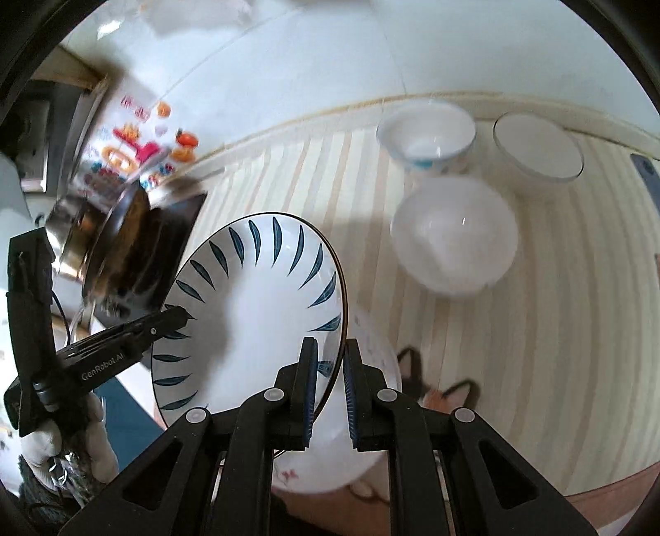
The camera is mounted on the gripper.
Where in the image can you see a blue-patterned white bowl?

(427, 136)

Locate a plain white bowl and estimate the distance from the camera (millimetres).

(454, 235), 248 mm

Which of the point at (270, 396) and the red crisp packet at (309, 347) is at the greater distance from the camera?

I'd need a view that shows the red crisp packet, and this one doesn't.

